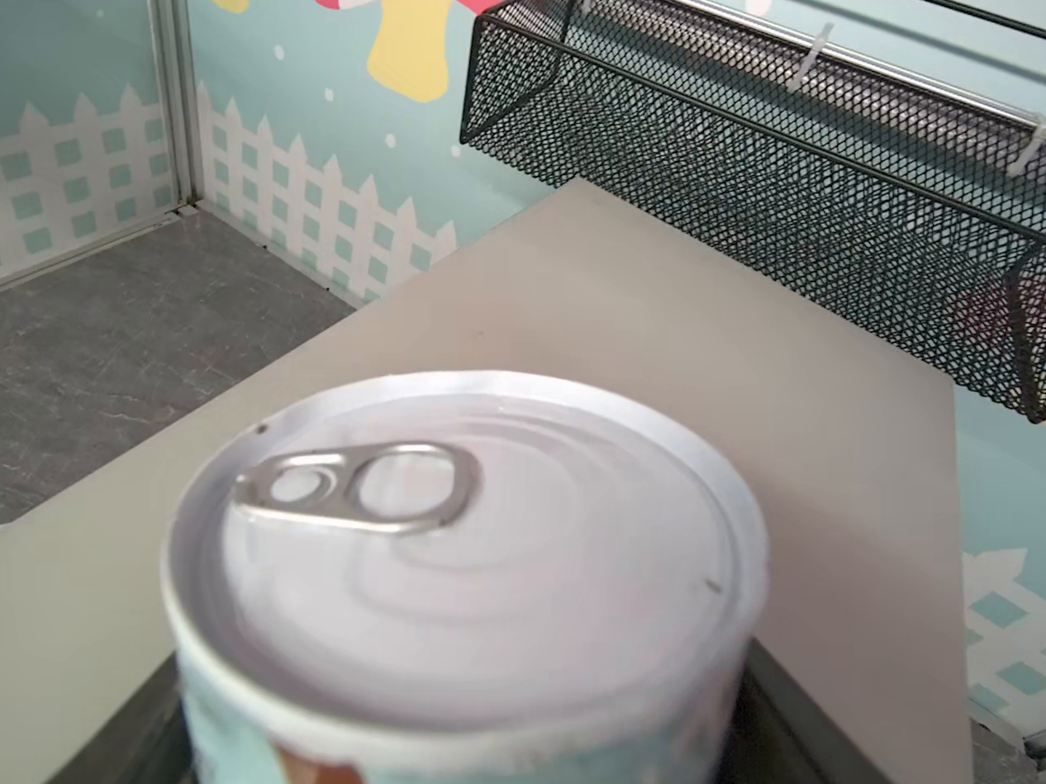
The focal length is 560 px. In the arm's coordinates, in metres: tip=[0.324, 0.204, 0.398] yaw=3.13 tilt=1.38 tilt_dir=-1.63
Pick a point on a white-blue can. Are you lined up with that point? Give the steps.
White-blue can: pixel (469, 508)
Where the gripper would land if it went straight down: (423, 727)
Gap right in the picture ≈ -0.007 m, ignoring height (the point only appears right of the landing spot because of the viewpoint)
Gap up in the picture ≈ 0.002 m
Picture right, in the arm's axes = (cos(yaw), sin(yaw)) = (cos(3.13), sin(3.13)) = (-1.000, 0.012)
Picture up, in the arm's axes = (-sin(yaw), cos(yaw)) = (-0.012, -1.000)
Move = gap right * picture right + gap up * picture up = -0.007 * (-1.000, 0.012) + 0.002 * (-0.012, -1.000) = (0.007, -0.002) m
Target = tip + move = (0.324, 0.204) + (0.007, -0.002) = (0.331, 0.202) m
Distance to move = sqrt(0.007^2 + (-0.002)^2) = 0.007 m
Lined up (within 0.02 m)? 0.007 < 0.02, so yes
